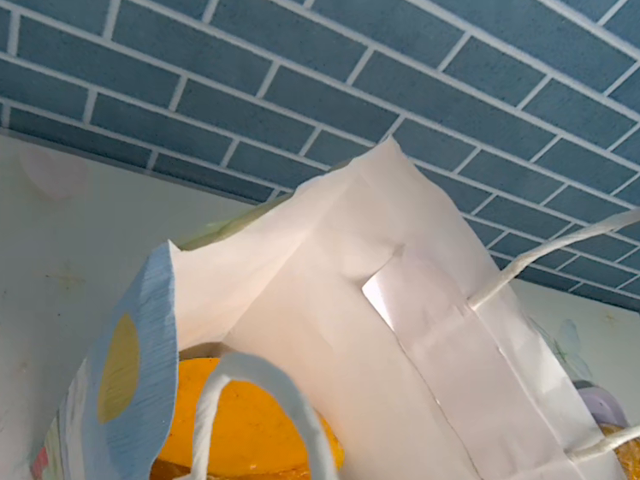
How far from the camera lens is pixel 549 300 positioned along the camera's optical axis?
2.510 ft

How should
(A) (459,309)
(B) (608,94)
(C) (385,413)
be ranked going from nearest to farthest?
1. (A) (459,309)
2. (C) (385,413)
3. (B) (608,94)

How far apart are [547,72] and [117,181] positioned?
376mm

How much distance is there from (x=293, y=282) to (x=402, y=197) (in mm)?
58

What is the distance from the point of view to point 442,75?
1.696 feet

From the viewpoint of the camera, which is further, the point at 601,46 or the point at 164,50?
the point at 601,46

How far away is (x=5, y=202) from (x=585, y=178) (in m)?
0.561

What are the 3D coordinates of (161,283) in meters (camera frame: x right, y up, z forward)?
(-0.045, -0.012, 0.158)

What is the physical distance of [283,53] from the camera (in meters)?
0.483

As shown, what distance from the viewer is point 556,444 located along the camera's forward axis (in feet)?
0.613

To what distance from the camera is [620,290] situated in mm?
845

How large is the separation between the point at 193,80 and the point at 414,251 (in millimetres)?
343

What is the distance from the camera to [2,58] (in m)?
0.455

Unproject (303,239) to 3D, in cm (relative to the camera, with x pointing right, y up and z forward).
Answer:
(-0.7, -0.2, 21.6)

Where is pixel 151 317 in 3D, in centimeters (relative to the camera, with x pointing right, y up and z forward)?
(-4.8, -2.1, 15.7)

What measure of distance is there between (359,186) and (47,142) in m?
0.399

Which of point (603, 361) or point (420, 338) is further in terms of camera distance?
point (603, 361)

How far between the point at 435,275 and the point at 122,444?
112 millimetres

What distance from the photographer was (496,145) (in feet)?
1.930

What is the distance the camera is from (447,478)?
0.215 meters

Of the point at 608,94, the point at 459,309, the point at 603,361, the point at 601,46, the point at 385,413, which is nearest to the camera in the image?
the point at 459,309

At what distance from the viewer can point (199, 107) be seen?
0.510 m

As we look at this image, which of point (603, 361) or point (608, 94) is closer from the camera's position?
point (608, 94)
